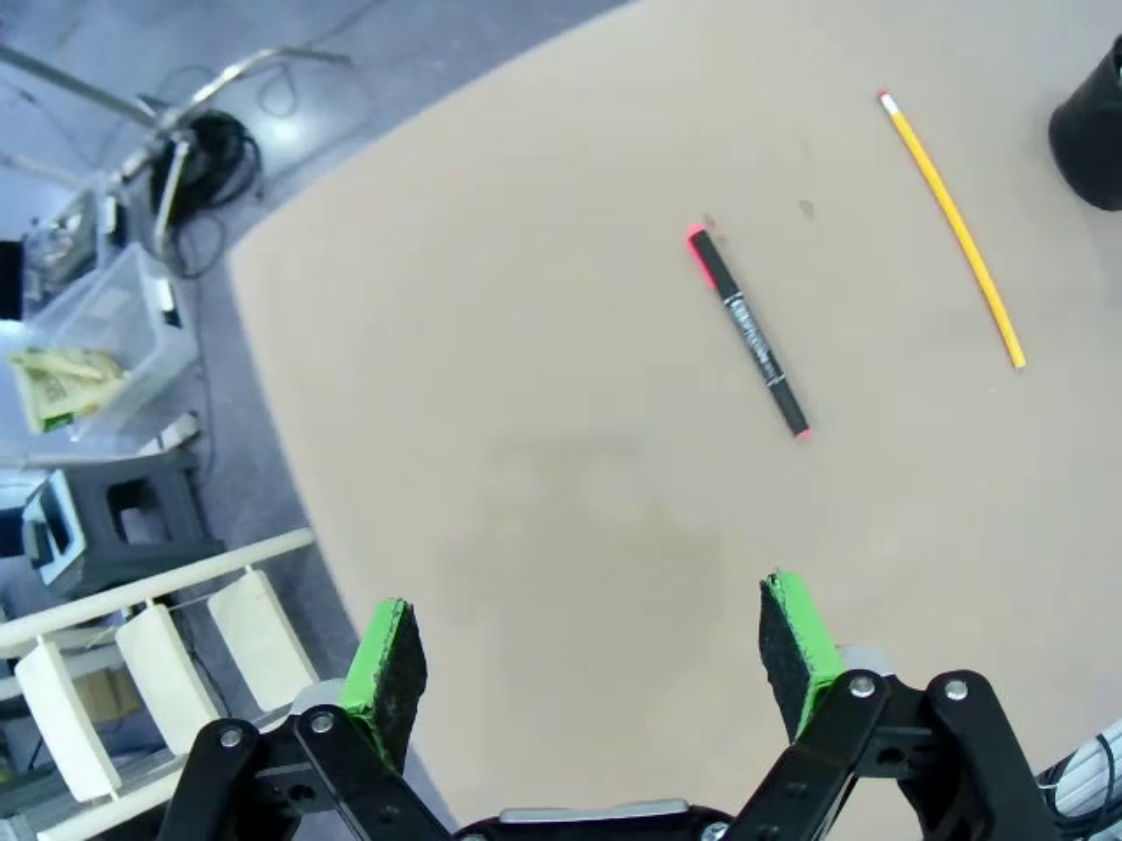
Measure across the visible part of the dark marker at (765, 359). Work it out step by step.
Real size ≈ 13.5 cm
Endpoints: (692, 227), (808, 437)
Size in the image = √((808 − 692)² + (437 − 227)²) = 240 px
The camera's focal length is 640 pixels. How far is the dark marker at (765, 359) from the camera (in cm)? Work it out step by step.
Distance = focal length × real size / size in the image = 640 × 13.5 / 240 = 36.0 cm
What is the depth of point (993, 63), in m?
0.30
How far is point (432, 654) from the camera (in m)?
0.40
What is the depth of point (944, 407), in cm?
31.7
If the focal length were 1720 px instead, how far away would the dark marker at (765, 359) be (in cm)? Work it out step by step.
Distance = focal length × real size / size in the image = 1720 × 13.5 / 240 = 96.8 cm
